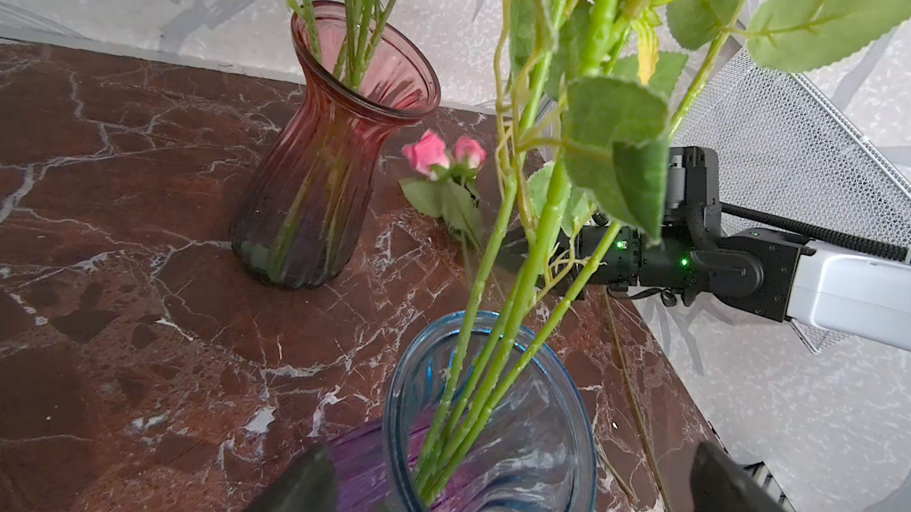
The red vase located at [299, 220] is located 299 millimetres from the end effector's fingertips.
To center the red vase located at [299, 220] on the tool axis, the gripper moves 171 millimetres left and 56 millimetres down.
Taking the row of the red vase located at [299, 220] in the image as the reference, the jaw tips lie below it.
